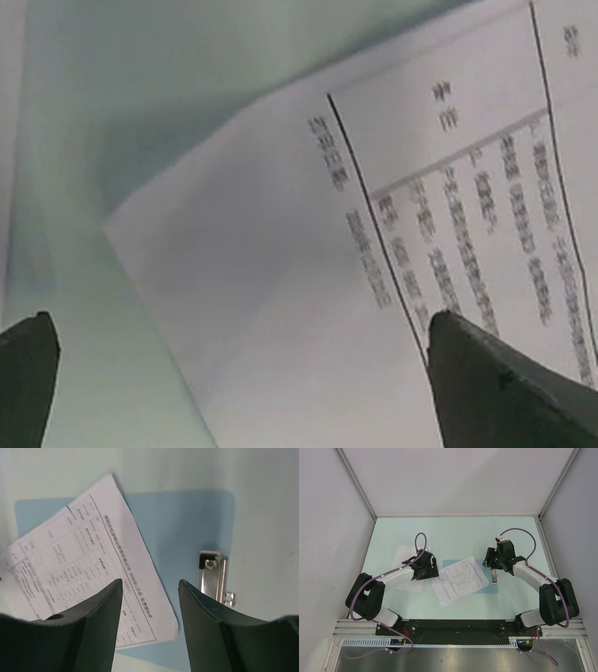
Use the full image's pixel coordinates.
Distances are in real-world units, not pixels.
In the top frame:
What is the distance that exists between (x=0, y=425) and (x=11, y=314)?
4.3 cm

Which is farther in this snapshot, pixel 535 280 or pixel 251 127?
pixel 535 280

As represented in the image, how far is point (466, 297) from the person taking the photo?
0.595 feet

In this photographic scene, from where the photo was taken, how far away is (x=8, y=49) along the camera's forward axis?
0.438 ft

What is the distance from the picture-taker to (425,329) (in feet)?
0.594

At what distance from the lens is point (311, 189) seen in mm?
160

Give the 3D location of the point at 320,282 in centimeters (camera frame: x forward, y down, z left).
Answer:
(16.8, 1.4, -0.6)

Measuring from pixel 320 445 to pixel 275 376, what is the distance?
0.026 m

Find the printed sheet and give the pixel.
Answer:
[578, 264]

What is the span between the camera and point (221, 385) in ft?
0.559

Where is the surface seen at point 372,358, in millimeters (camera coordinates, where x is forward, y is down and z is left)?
(180, 34, -19)

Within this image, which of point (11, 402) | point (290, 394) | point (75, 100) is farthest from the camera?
point (290, 394)

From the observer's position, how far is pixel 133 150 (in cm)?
14.6

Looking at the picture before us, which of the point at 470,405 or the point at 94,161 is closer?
the point at 470,405

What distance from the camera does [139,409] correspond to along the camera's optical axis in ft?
0.546

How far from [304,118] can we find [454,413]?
6.7cm

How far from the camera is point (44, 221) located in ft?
0.478

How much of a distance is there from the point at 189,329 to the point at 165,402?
20mm
